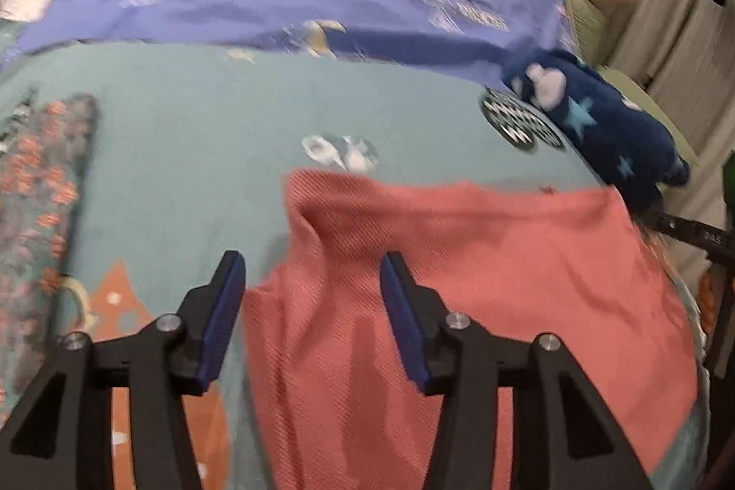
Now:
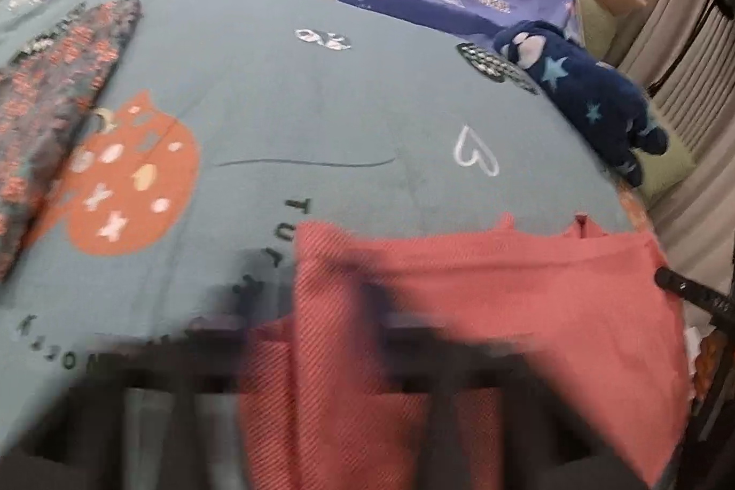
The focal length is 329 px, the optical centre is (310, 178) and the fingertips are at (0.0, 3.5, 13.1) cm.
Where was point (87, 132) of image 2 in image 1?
[65, 316]
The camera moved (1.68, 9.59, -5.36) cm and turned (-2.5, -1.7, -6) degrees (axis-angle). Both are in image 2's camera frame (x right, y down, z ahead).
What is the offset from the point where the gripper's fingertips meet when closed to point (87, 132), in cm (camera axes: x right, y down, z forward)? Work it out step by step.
Match in image 1: (65, 316)
Lens distortion: too large to triangulate
Depth ≈ 20.2 cm
Right of the camera ≈ -16.5 cm
Down from the camera ≈ -3.4 cm
Offset = (right, down, depth) − fingertips = (-16.5, -3.4, 20.2) − (0.0, 3.5, 13.1) = (-16.5, -6.9, 7.1) cm
Between the fingers? no
